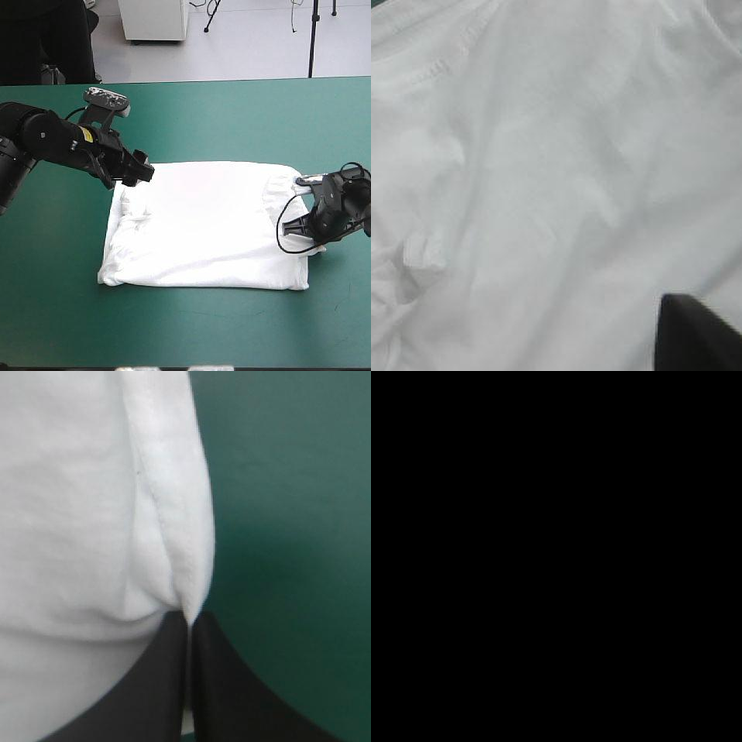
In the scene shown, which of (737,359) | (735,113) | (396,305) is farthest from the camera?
(735,113)

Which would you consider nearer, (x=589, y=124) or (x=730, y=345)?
(x=730, y=345)

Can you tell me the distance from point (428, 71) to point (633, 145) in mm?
141

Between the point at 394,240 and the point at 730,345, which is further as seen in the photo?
the point at 394,240

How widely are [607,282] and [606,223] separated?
3.7 cm

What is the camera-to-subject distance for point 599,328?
37.0 cm

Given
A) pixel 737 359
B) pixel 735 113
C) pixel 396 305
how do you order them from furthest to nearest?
pixel 735 113 → pixel 396 305 → pixel 737 359

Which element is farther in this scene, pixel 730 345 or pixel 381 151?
pixel 381 151

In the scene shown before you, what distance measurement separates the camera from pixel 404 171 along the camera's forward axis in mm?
351

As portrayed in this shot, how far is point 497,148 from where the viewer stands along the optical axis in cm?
37.3

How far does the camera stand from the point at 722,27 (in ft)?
1.403

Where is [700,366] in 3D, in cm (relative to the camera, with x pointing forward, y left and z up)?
(9.9, -2.3, -2.9)

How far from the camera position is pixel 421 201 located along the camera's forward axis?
350 millimetres

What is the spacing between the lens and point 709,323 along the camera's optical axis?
0.344 feet

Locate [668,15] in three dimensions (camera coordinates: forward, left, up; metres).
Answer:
(0.417, -0.076, 0.117)

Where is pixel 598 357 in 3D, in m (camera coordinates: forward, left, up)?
(0.366, -0.025, -0.104)

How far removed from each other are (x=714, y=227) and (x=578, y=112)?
11.6 cm

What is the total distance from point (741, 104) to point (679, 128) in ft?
0.161

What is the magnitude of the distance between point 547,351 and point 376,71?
200 millimetres

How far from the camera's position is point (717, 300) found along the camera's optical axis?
0.393 metres

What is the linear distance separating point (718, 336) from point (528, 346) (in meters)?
0.270

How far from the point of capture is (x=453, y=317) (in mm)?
345

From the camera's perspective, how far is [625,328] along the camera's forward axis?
37.4 centimetres
